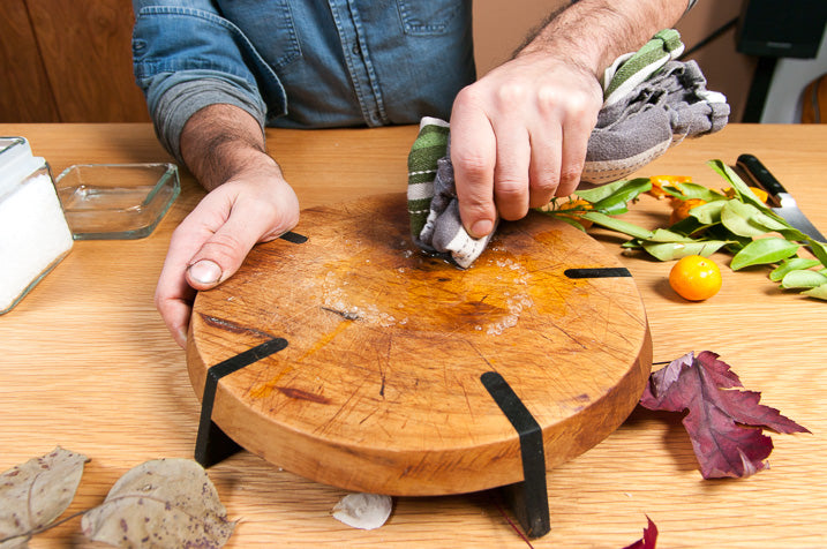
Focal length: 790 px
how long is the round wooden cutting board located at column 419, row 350 11.6 inches
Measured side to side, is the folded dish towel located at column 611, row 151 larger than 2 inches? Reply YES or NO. YES
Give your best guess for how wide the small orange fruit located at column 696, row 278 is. 1.6 inches
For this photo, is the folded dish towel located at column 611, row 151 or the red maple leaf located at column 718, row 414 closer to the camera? the red maple leaf
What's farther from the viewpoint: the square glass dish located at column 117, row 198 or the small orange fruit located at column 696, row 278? the square glass dish
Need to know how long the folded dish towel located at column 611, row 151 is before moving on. 9.7 inches
